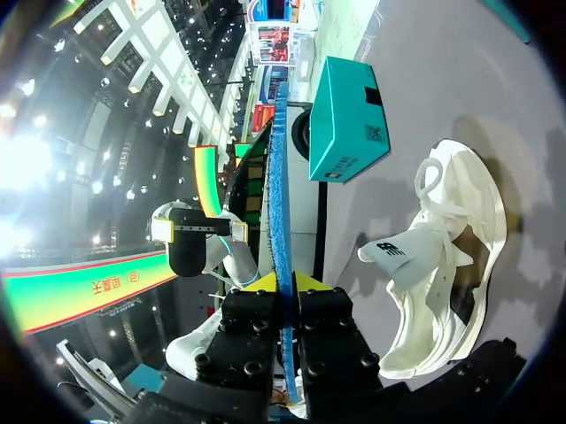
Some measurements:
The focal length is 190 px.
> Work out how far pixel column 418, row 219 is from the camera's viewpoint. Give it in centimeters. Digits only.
15.8
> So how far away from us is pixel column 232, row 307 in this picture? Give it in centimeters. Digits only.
7.2
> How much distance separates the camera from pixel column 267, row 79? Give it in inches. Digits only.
238.9
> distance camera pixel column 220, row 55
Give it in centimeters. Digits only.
587.1
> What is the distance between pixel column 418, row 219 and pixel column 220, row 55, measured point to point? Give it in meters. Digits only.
9.482
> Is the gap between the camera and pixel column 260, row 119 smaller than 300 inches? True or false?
true
